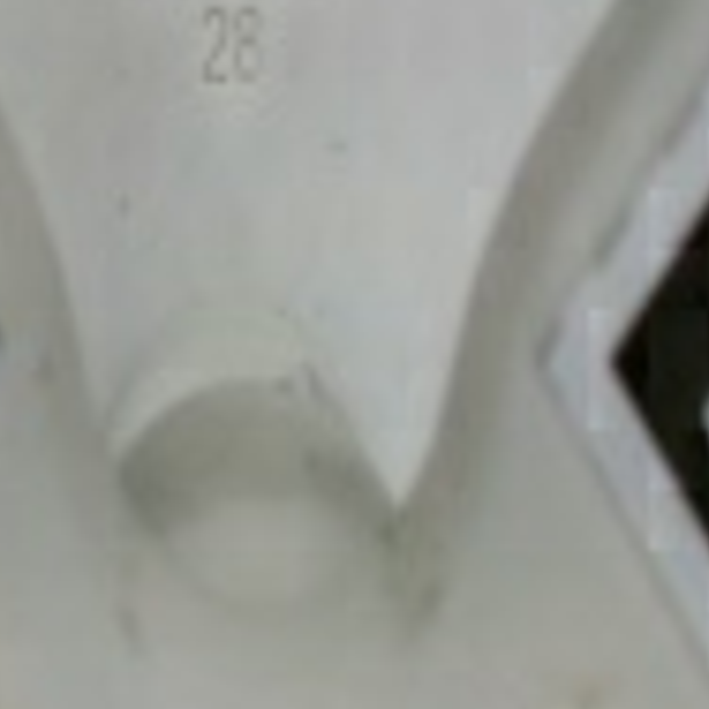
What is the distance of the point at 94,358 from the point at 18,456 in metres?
0.11

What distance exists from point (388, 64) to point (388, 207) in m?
0.01

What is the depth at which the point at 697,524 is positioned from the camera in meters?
0.07

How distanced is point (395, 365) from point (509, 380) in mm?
115

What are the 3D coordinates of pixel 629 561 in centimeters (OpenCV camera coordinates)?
(1.5, 0.6, 6.9)

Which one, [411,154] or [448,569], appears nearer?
[448,569]

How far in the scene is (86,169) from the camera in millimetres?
171

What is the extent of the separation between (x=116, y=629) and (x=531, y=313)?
0.03 meters

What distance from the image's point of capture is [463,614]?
0.07 m

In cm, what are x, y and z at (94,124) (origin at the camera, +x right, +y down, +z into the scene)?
(-3.8, -1.9, 17.1)

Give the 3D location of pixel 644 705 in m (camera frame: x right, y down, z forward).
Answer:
(0.016, 0.011, 0.070)

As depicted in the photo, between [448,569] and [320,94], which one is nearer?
[448,569]

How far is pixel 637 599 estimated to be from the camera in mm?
69

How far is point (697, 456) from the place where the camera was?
6.8 centimetres

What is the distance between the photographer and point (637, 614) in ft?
0.23

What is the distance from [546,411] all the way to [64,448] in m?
0.03

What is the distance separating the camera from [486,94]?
18.0 centimetres

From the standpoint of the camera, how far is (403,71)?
0.585 feet

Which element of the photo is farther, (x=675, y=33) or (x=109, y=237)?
(x=109, y=237)

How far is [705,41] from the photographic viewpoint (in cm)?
6.6
